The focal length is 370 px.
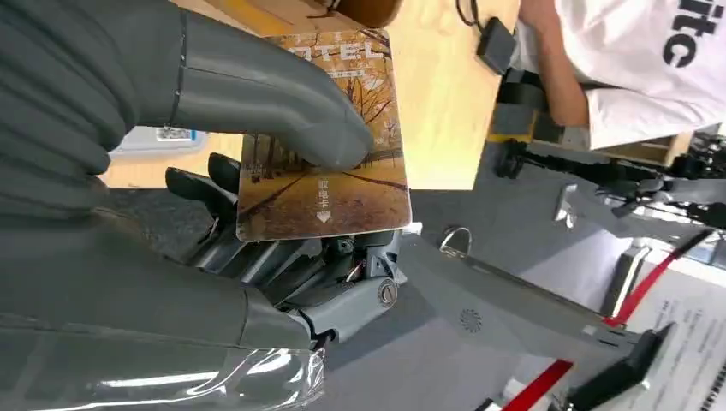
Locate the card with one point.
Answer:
(329, 202)

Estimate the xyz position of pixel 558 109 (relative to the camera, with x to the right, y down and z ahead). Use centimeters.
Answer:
(46.9, -23.8, 88.5)

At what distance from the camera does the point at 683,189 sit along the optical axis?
1.440 m

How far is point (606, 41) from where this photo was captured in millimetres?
782

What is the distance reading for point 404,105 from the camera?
0.440 metres

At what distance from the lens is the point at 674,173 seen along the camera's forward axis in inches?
62.68

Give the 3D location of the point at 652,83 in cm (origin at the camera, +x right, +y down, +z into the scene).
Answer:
(61.5, -26.5, 77.9)

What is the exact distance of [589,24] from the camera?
0.768m

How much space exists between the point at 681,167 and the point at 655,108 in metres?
1.040

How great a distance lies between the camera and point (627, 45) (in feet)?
2.522

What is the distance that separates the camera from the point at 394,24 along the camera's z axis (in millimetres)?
391

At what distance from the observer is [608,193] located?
1.680m
